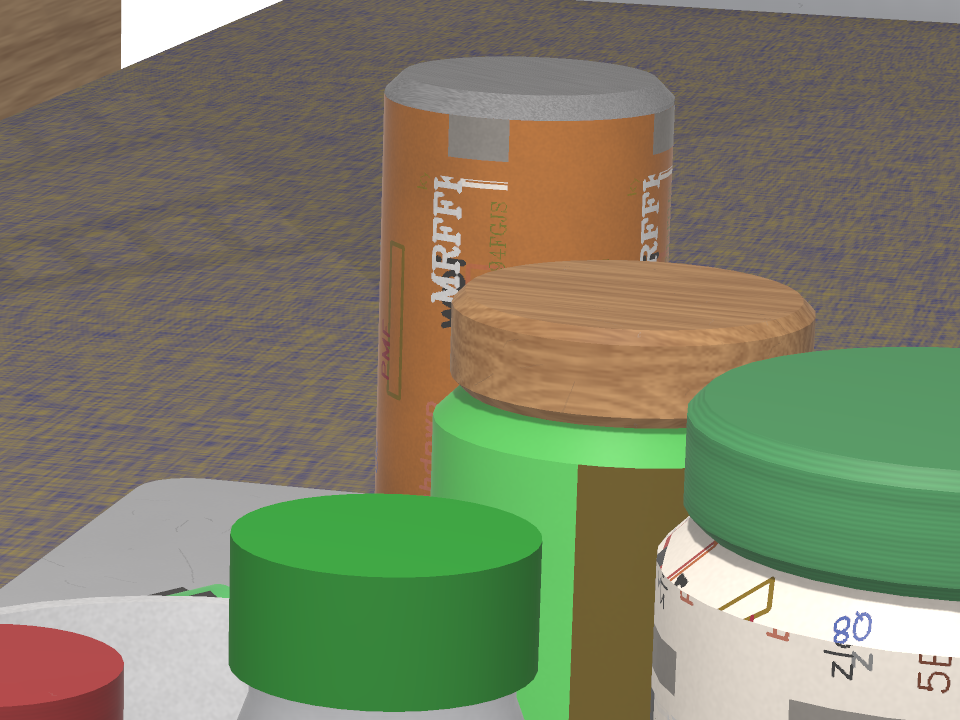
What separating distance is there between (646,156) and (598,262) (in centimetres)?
23.8

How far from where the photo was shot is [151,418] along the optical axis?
105.0 cm

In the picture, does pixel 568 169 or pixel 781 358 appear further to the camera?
pixel 568 169

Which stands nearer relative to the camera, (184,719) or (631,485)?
(184,719)

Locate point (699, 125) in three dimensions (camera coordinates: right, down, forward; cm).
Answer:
(9.0, -9.6, 156.4)

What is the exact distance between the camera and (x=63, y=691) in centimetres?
40.4

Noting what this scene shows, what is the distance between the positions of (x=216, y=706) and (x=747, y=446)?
12.2 centimetres

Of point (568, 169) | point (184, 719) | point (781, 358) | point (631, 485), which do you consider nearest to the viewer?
point (781, 358)

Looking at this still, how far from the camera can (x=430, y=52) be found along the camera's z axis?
68.64 inches

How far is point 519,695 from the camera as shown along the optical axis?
0.578 m

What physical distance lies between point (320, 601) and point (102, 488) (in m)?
0.628

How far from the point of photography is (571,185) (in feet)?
2.753

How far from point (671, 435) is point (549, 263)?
0.053 meters

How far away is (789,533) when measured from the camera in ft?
1.409

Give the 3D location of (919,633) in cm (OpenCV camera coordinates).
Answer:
(4.9, 3.0, 42.3)

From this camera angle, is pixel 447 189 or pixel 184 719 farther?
pixel 447 189

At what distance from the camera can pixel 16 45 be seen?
6.120ft

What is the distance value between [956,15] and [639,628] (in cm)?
135.6

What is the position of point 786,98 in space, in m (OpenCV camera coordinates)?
(0.132, -0.113, 1.641)

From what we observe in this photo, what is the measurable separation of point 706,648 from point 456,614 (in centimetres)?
8.9

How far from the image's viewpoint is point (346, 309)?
1196 mm

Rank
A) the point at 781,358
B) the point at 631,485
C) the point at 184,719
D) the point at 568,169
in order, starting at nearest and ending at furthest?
1. the point at 781,358
2. the point at 184,719
3. the point at 631,485
4. the point at 568,169

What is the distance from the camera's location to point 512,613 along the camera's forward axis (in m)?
0.359
